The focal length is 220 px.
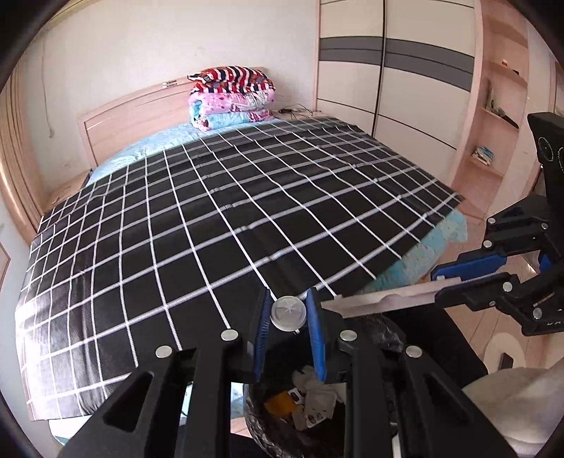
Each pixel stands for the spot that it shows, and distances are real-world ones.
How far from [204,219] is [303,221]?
12.3 cm

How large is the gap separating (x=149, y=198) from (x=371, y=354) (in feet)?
1.172

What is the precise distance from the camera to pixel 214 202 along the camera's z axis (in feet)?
0.924

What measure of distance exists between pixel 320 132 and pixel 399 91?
60.57 inches

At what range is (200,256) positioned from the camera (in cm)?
21.5

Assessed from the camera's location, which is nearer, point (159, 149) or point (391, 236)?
point (391, 236)

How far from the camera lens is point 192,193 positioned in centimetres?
29.8

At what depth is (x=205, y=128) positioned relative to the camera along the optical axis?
4.512 ft

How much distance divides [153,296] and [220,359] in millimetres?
160

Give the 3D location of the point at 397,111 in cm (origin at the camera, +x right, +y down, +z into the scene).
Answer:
(94.0, -111.3, 142.9)

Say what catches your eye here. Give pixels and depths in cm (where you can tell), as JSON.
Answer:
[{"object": "wardrobe", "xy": [388, 70], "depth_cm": 126.6}, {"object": "orange scrap", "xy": [280, 405], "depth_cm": 29.7}, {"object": "small round translucent plastic cap", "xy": [288, 312], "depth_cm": 12.0}, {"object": "black white-grid cover", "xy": [229, 211], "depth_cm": 26.6}, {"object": "strip", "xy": [384, 299], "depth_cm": 11.9}, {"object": "black bag", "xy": [384, 328]}]

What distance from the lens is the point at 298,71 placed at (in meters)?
1.782

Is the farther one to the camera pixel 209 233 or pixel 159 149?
pixel 159 149

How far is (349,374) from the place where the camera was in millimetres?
61

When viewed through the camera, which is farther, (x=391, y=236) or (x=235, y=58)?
(x=235, y=58)

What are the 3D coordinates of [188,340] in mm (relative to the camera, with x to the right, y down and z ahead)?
(-84, 84, 155)

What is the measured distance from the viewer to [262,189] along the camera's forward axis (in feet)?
0.994

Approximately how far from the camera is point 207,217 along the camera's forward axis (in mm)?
259
